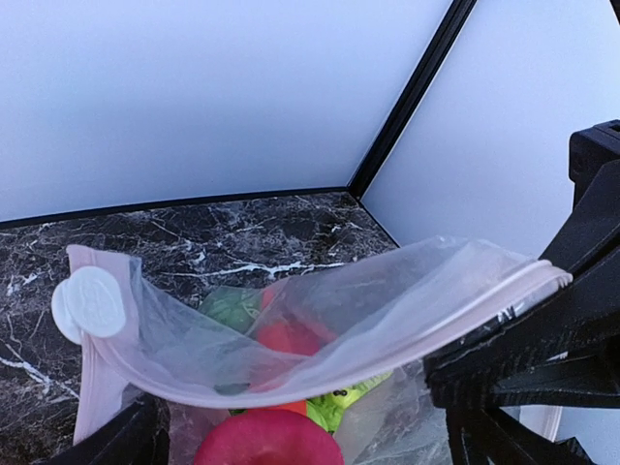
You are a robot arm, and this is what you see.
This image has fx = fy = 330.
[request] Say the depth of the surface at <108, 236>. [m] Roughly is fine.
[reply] 0.37
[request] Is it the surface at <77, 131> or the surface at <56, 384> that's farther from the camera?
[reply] surface at <77, 131>
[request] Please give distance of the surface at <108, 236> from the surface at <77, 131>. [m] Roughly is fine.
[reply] 0.14
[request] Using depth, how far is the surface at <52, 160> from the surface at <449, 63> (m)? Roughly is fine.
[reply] 0.68
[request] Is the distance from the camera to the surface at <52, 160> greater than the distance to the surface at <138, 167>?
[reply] No
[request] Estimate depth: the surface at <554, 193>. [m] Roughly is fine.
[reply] 0.44
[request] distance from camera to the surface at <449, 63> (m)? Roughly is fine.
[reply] 0.55
